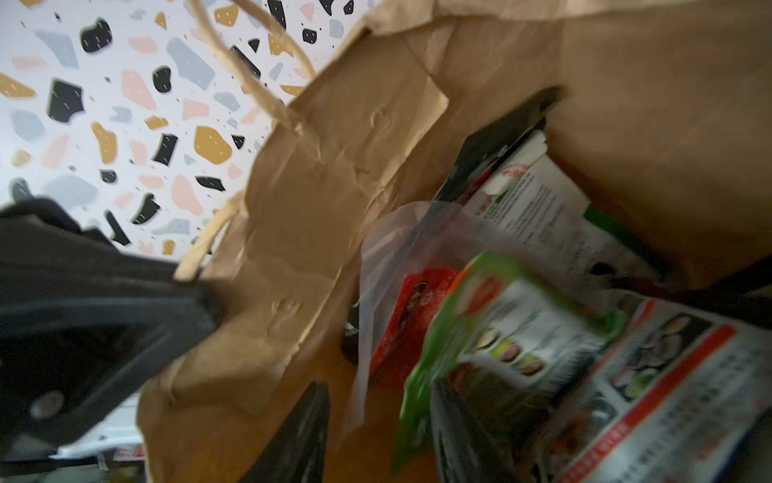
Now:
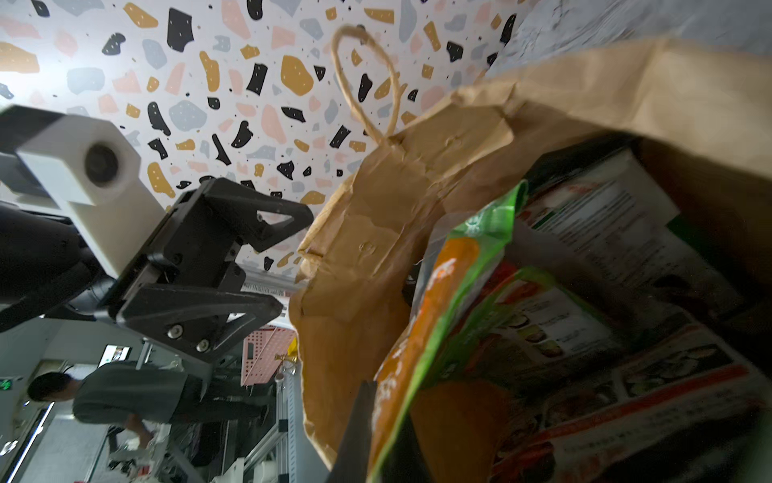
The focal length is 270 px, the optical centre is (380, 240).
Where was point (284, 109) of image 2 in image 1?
[198, 178]
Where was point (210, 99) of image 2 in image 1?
[103, 172]
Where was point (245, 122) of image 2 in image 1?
[150, 195]
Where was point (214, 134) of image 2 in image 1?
[107, 211]
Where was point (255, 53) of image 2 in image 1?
[163, 124]
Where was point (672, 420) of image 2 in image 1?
[689, 411]
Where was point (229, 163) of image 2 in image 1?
[128, 242]
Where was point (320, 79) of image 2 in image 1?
[239, 147]
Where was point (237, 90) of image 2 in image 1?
[139, 161]
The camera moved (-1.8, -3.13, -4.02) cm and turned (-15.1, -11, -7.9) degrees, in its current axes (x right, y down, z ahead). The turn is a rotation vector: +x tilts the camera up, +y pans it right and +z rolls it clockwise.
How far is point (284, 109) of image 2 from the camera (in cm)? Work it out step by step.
Same point in image 1: (198, 178)
Lens distortion: small, but non-square pixels can throw off triangulation
Depth ≈ 53.8 cm
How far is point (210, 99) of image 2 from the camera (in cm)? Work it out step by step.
Same point in image 1: (103, 172)
Lens distortion: small, but non-square pixels can throw off triangulation
Depth ≈ 49.9 cm
